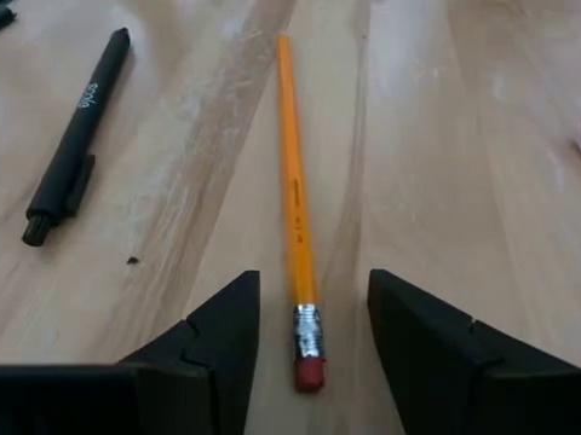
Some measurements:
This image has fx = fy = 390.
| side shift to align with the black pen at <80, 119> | 9 cm to the left |
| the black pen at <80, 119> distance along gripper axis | 6 cm |
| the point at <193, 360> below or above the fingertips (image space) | below |
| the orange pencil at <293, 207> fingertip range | 3 cm |
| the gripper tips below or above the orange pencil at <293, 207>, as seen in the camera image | below |
